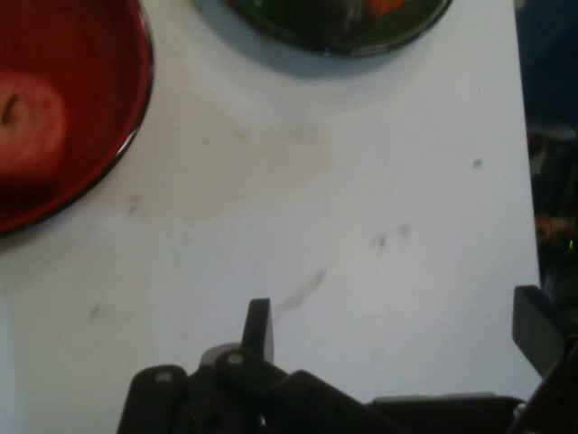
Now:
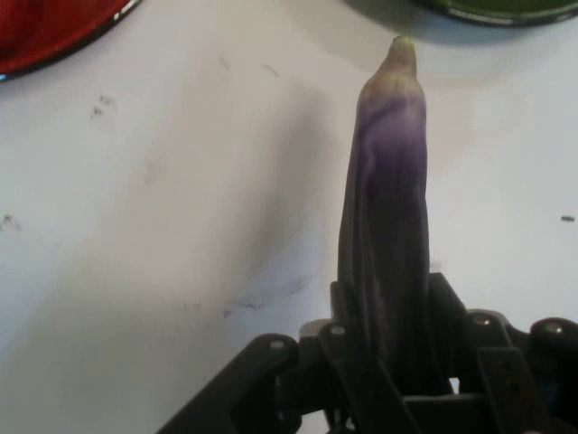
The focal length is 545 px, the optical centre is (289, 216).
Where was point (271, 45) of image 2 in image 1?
[230, 117]
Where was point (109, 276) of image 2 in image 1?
[181, 315]
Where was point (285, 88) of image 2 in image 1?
[251, 142]
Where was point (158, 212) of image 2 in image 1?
[197, 257]
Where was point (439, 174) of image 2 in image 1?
[377, 163]
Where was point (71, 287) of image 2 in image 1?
[157, 333]
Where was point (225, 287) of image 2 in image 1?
[264, 293]
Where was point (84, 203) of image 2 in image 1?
[143, 271]
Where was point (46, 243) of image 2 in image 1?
[127, 309]
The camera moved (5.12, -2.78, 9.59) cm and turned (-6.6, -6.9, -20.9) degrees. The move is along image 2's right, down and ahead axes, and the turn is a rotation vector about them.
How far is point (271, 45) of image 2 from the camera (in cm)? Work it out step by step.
Match in image 1: (230, 117)
Lens distortion: small
Corrected for the turn = (230, 117) rotated by (6.6, 6.9, 20.9) degrees = (346, 49)
Disparity in x = 346 − 271 = 75 px
Pixels from centre = 346 − 289 = 57 px
Depth = (focal length × move right − pixels from centre × move ahead) ÷ disparity = (545 × 5.12 − 57 × 9.59) ÷ 75 = (2790.4 − 546.63) ÷ 75 = 2243.77 ÷ 75 = 29.9 cm
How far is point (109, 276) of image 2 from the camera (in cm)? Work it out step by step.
Match in image 1: (181, 315)
Lens distortion: small
Corrected for the turn = (181, 315) rotated by (6.6, 6.9, 20.9) degrees = (231, 219)
Disparity in x = 231 − 109 = 122 px
Pixels from centre = 231 − 289 = -58 px
Depth = (focal length × move right − pixels from centre × move ahead) ÷ disparity = (545 × 5.12 − (-58) × 9.59) ÷ 122 = (2790.4 − (-556.22)) ÷ 122 = 3346.62 ÷ 122 = 27.4 cm
